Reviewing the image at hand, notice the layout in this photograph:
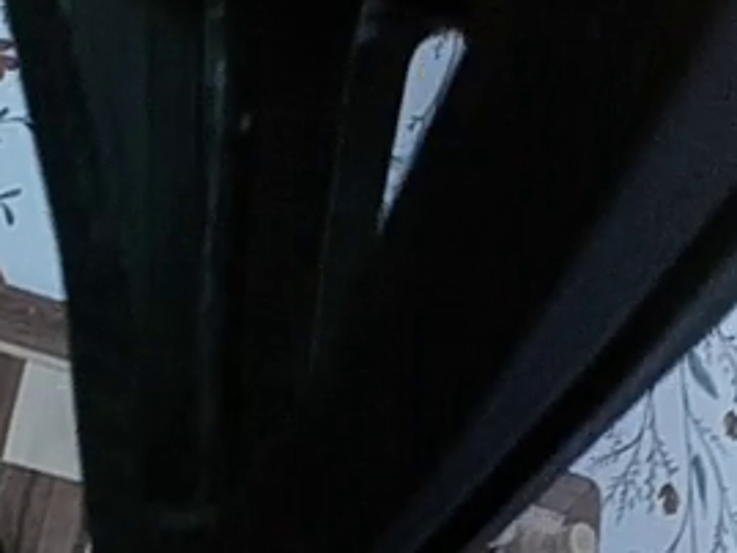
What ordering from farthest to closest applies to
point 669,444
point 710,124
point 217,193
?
point 669,444
point 217,193
point 710,124

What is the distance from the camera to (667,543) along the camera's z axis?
0.416m

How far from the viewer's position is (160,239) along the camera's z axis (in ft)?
0.225

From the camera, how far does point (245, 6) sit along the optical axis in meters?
0.069

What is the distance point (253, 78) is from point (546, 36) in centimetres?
3.2

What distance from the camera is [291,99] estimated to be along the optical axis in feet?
0.237

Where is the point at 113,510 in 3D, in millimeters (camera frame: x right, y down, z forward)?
(-20, 18, 70)

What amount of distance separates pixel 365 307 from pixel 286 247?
24mm

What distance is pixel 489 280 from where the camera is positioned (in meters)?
0.048

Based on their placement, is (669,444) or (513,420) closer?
(513,420)

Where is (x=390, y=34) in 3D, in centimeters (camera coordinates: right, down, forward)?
(0.2, -1.9, 7.4)

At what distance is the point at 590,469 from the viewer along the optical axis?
40.0 cm

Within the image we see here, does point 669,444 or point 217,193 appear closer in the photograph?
point 217,193

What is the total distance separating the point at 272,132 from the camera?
7.2cm

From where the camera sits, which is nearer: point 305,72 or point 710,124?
point 710,124

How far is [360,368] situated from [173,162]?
0.082 feet

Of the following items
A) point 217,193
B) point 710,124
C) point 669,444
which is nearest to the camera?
point 710,124

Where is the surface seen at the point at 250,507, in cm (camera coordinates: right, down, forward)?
(-0.8, 1.5, 6.0)

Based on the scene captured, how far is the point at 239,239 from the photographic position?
7.2 centimetres

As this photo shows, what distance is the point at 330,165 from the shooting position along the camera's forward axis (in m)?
0.076

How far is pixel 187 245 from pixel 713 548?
17.02 inches

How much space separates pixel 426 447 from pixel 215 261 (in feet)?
0.086

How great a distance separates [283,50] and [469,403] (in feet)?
0.111
